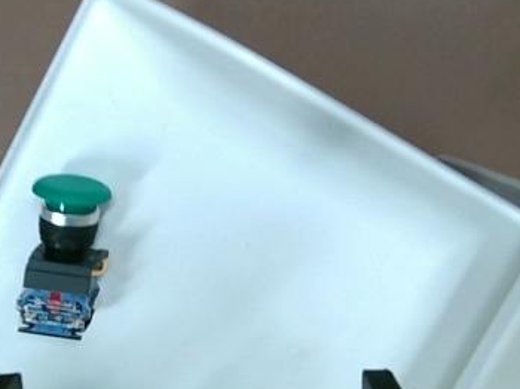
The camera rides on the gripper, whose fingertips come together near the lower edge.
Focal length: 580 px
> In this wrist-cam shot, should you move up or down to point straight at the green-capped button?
up
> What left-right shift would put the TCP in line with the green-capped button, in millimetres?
left: 62 millimetres
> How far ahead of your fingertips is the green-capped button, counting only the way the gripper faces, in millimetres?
~103 millimetres
